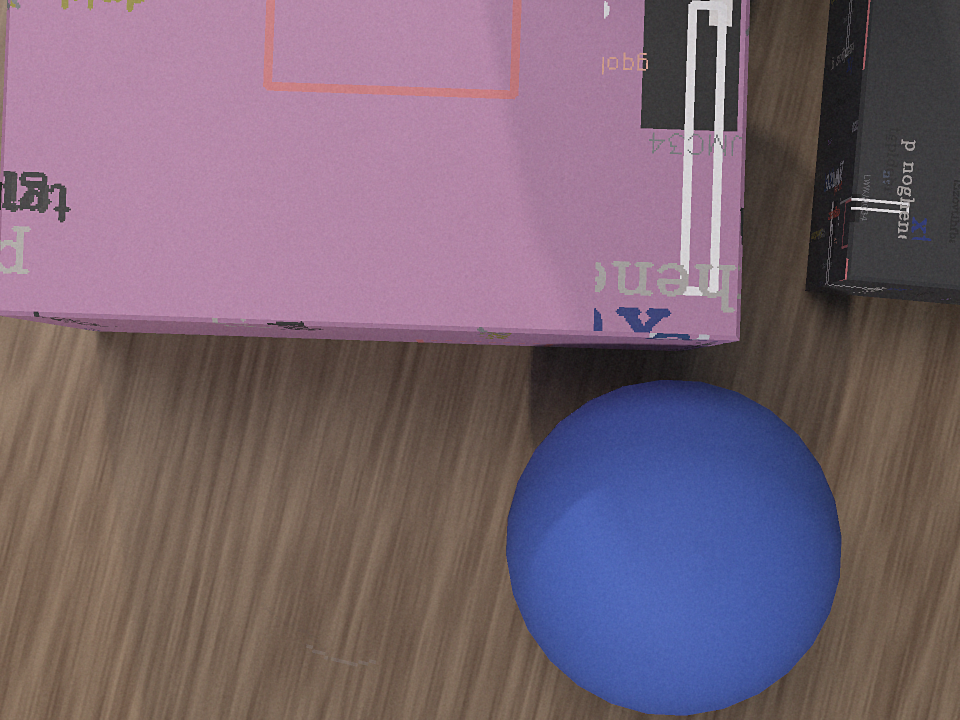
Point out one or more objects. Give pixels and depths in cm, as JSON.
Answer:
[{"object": "ball", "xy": [673, 547], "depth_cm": 29.0}]

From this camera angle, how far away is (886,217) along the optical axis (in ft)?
1.046

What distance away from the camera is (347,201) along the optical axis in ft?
0.920

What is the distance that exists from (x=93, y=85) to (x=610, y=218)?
3.66 inches

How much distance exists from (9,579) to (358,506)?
79 mm

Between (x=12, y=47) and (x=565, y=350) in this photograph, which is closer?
(x=12, y=47)

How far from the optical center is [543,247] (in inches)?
11.05

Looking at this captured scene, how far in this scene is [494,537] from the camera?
0.356 meters

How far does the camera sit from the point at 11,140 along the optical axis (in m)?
0.280

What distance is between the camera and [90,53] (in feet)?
0.921

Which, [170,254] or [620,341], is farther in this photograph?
[620,341]

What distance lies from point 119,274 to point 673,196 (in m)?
0.097

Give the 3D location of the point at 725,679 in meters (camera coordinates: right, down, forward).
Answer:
(0.046, 0.059, 0.299)

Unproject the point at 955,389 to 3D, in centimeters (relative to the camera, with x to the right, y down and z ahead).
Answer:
(10.6, 0.7, 35.7)

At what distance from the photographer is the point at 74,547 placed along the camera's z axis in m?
0.355

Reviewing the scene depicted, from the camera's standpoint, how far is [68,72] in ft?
0.920

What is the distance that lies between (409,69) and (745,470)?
0.095 metres

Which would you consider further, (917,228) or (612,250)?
(917,228)
